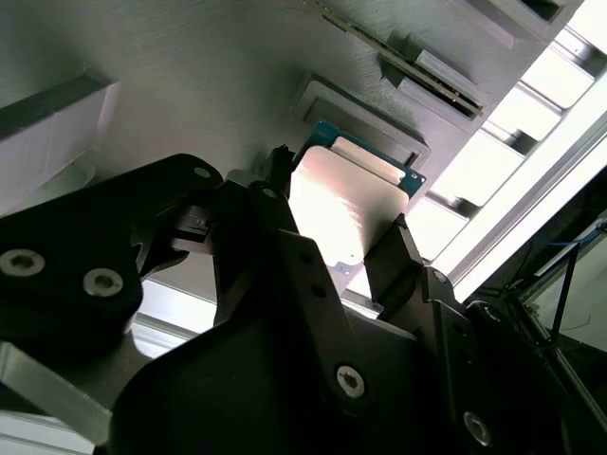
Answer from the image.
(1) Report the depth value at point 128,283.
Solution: 7.0 centimetres
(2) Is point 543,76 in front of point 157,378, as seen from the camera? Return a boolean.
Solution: false
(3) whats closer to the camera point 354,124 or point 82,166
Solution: point 354,124
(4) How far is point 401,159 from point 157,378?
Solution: 13.1 centimetres
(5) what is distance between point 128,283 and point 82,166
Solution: 13.2 centimetres
